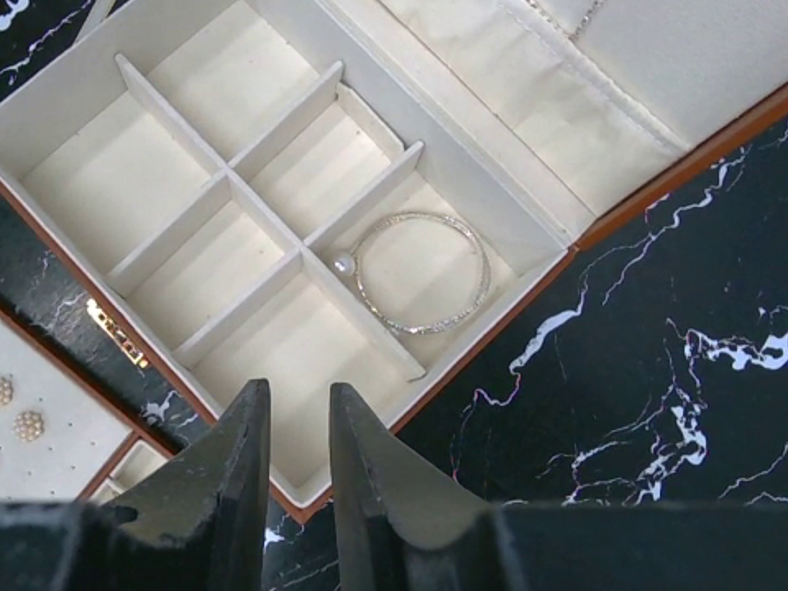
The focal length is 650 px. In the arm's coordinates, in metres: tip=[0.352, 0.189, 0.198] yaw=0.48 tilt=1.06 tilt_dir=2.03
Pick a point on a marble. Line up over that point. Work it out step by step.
Marble: at (654, 378)
Going straight down, the gripper lands at: (288, 418)
Offset right in the picture ≈ 0.195 m
Offset up in the picture ≈ 0.019 m
Picture right, in the arm's axes = (cos(yaw), sin(yaw)) = (cos(0.48), sin(0.48)) = (0.887, 0.462)
Picture up, in the arm's axes = (-sin(yaw), cos(yaw)) = (-0.462, 0.887)
Move = offset right × picture right + offset up × picture up = 0.195 × (0.887, 0.462) + 0.019 × (-0.462, 0.887) = (0.164, 0.107) m
New position = tip + move = (0.352, 0.189) + (0.164, 0.107) = (0.516, 0.296) m
Length of the move = √(0.164² + 0.107²) = 0.196 m
Lined up to begin with (within 0.02 m)? 0.196 ≥ 0.02, so no
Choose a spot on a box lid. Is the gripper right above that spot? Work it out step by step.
Box lid: at (713, 22)
Going straight down, the gripper lands at: (288, 418)
Offset right in the picture ≈ 0.138 m
Offset up in the picture ≈ 0.122 m
Picture right, in the arm's axes = (cos(yaw), sin(yaw)) = (cos(0.48), sin(0.48)) = (0.887, 0.462)
Picture up, in the arm's axes = (-sin(yaw), cos(yaw)) = (-0.462, 0.887)
Move = offset right × picture right + offset up × picture up = 0.138 × (0.887, 0.462) + 0.122 × (-0.462, 0.887) = (0.066, 0.172) m
New position = tip + move = (0.352, 0.189) + (0.066, 0.172) = (0.418, 0.361) m
Length of the move = √(0.066² + 0.172²) = 0.184 m
Lined up (within 0.02 m)? 0.184 ≥ 0.02, so no
